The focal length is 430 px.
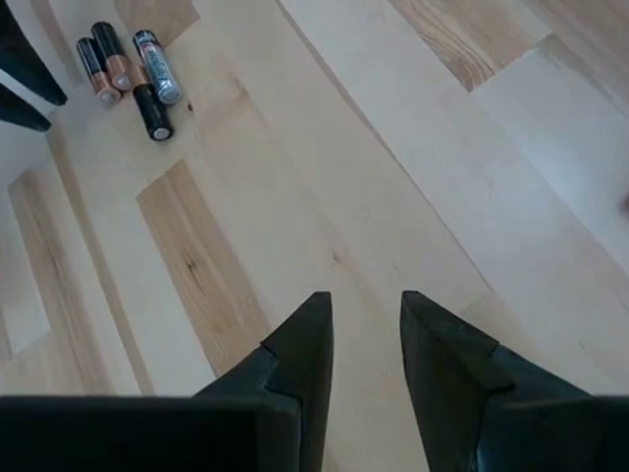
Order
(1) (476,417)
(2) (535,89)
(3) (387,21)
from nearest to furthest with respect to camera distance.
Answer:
1. (1) (476,417)
2. (2) (535,89)
3. (3) (387,21)

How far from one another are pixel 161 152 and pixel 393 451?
200 mm

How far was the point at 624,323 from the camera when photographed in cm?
15.5

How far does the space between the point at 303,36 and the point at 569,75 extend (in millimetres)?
133

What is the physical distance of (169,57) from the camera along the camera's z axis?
0.263 meters

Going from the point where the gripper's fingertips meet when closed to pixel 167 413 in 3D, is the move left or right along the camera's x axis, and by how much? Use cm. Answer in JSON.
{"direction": "left", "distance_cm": 2.5}

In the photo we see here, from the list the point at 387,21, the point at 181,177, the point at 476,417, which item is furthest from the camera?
the point at 181,177

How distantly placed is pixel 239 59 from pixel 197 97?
1.29 inches

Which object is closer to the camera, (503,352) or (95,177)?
(503,352)

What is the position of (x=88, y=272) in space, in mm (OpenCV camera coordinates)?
(-134, 21, 251)

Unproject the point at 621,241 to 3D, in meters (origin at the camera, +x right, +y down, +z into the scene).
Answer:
(0.119, 0.002, 0.161)

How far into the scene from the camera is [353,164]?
206mm

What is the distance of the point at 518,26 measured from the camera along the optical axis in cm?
19.1

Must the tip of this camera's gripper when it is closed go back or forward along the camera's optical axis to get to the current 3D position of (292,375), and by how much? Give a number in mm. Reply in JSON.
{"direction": "back", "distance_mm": 45}

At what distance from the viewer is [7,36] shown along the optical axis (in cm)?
23.9

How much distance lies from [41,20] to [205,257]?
0.794 ft

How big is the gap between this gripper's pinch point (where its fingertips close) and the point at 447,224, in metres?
0.092

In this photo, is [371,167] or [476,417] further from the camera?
[371,167]

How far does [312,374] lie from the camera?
0.218ft

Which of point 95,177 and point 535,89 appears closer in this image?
point 535,89

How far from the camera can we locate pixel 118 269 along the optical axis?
244mm

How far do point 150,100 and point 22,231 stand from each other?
125mm

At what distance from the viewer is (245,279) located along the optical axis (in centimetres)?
21.4

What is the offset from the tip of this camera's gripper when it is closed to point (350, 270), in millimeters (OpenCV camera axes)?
(4, -3, 87)

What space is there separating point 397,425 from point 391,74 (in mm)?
163

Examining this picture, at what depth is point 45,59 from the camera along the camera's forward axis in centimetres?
30.5

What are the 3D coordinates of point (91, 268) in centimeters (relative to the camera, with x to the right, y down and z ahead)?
(-13.2, 1.9, 25.1)
